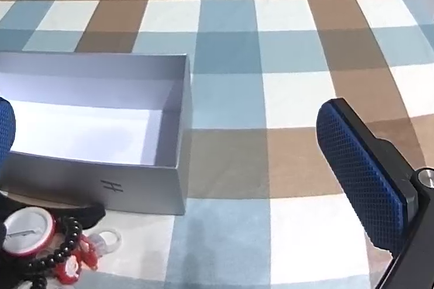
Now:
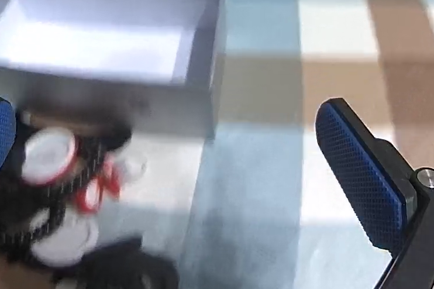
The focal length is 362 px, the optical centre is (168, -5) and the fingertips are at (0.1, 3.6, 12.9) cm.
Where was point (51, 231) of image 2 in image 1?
out of view
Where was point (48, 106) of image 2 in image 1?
[24, 186]
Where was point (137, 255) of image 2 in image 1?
out of view
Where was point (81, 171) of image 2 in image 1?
[60, 244]
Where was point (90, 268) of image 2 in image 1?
out of view
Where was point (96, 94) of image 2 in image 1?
[70, 175]
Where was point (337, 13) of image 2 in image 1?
[301, 82]
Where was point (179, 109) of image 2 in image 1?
[149, 189]
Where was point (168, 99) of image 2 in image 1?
[138, 179]
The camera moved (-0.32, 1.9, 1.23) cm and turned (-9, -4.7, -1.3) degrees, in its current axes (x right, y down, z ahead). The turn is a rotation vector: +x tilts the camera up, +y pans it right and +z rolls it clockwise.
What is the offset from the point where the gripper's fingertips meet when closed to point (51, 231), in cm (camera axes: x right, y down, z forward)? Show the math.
Match in image 1: out of view, so can't triangulate
Depth ≈ 17.1 cm
Right of the camera ≈ -6.9 cm
Down from the camera ≈ 13.9 cm
Offset = (right, down, depth) − fingertips = (-6.9, 13.9, 17.1) − (0.1, 3.6, 12.9) = (-7.0, 10.3, 4.2) cm
If I closed now, would that point be between the fingertips? no
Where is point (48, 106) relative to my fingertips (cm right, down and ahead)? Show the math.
Match in image 1: (24, 186)
Lens distortion: too large to triangulate
Depth ≈ 22.3 cm
Right of the camera ≈ -8.0 cm
Down from the camera ≈ 7.4 cm
Offset = (right, down, depth) − fingertips = (-8.0, 7.4, 22.3) − (0.1, 3.6, 12.9) = (-8.1, 3.8, 9.4) cm
If I closed now, would that point be between the fingertips? no
